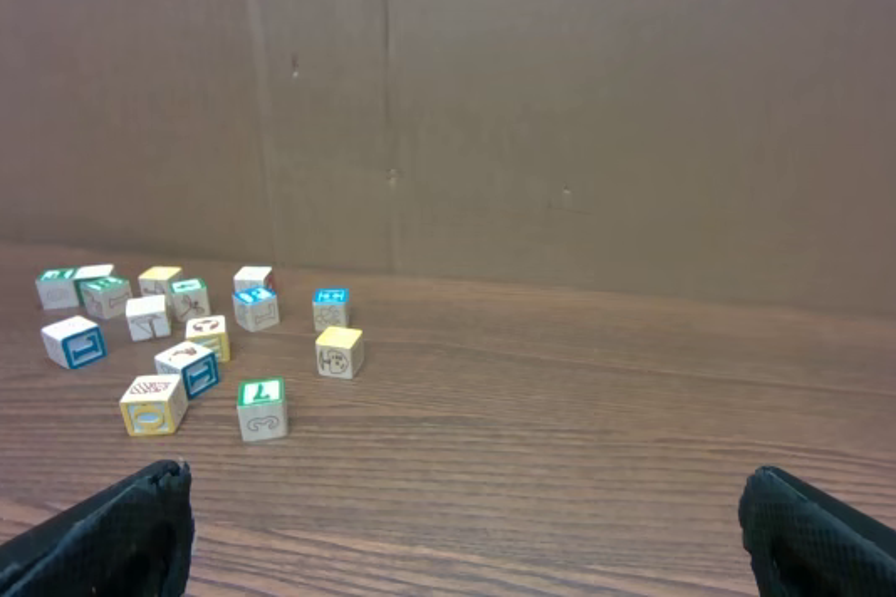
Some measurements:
### Is the white block @ <254, 301> narrow enough for the robot's fingers, which open to 2 cm?
(A) No (B) Yes
(A) No

### Relative to the white block @ <254, 301>, how far left/right, up/down and forward/back is the white cube @ <145, 309>, using the camera's directions?
(A) 8.8 cm right; 0.7 cm down; 2.3 cm back (B) 8.8 cm left; 0.7 cm down; 2.3 cm back
(B) 8.8 cm left; 0.7 cm down; 2.3 cm back

### Does the green-faced cube @ <260, 398> have a width smaller than 1 cm?
(A) Yes (B) No
(B) No

### Toward the green-faced cube @ <260, 398>, does the white block @ <254, 301> need to move up or down in the image?
(A) down (B) up
(A) down

